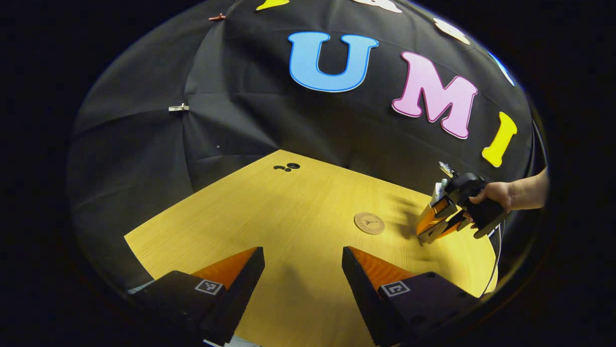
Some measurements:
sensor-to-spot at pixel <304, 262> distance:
10 inches
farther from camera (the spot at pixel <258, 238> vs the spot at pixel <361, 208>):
The spot at pixel <361, 208>
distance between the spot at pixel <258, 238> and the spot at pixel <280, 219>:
3 inches
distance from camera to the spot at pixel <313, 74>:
19 inches
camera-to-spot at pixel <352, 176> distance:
25 inches
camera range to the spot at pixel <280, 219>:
13 inches
